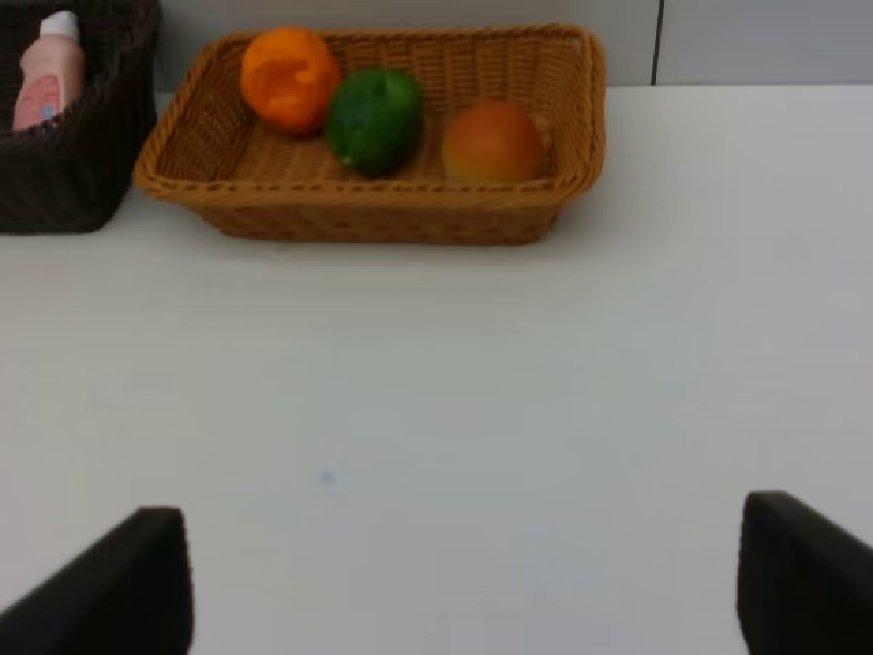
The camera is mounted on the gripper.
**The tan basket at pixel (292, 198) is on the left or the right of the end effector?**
Left, I think.

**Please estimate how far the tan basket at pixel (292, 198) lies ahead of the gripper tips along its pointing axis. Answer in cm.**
About 38.6cm along the axis.

